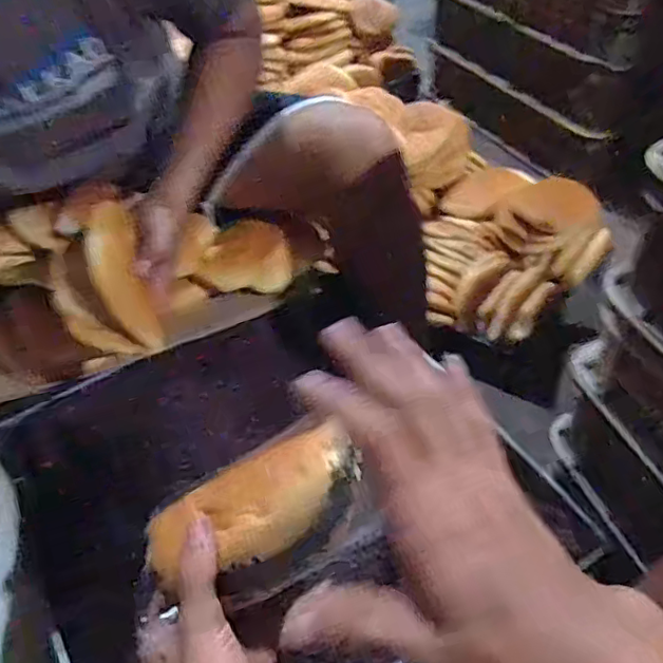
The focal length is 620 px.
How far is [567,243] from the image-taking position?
1.07 m

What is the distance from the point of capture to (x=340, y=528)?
34.3cm

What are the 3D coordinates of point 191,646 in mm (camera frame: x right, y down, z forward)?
(-71, 160, 313)

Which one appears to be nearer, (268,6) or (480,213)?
(480,213)

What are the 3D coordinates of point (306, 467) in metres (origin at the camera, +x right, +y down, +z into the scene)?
(-0.015, 0.079, 0.360)

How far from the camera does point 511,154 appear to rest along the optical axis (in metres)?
1.57

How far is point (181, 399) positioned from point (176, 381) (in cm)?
2.3

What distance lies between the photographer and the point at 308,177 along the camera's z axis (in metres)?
0.73

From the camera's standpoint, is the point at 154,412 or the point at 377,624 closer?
the point at 377,624

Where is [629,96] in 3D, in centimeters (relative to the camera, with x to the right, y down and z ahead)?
(60.8, -47.9, 125.4)

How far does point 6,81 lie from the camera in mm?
516

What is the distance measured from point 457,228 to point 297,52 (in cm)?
69.6

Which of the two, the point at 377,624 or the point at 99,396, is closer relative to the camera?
the point at 377,624

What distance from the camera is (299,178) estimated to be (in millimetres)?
731

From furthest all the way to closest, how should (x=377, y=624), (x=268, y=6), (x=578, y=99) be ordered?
(x=268, y=6) → (x=578, y=99) → (x=377, y=624)

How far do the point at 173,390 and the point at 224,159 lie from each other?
281mm

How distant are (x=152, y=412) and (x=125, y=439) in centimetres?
4.3

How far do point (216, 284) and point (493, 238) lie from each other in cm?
58.3

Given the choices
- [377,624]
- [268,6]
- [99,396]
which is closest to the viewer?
[377,624]

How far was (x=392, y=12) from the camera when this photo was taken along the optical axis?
5.985 ft

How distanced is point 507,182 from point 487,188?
0.04 meters

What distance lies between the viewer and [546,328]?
3.889 feet

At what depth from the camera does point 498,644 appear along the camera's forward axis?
0.24 meters
